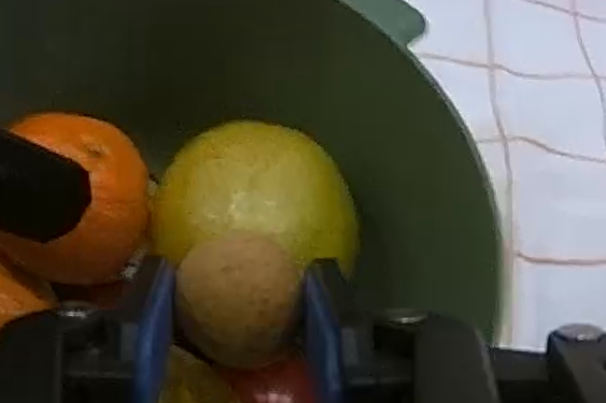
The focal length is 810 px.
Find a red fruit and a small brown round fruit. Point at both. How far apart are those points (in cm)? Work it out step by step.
Red fruit: pixel (280, 401), depth ≈ 19.6 cm
Small brown round fruit: pixel (236, 299), depth ≈ 13.6 cm
Offset across the image ≈ 4.6 cm
Depth offset = 19.6 − 13.6 = 6.0 cm
Straight-line distance = √(offset across the image² + depth offset²) = √(4.6² + 6.0²) = 7.6 cm
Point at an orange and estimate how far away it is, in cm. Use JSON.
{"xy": [115, 201], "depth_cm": 20.2}
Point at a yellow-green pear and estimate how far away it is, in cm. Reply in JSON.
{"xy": [253, 186], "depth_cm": 20.4}
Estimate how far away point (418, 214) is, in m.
0.204
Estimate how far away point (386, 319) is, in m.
0.108
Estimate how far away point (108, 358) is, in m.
0.099
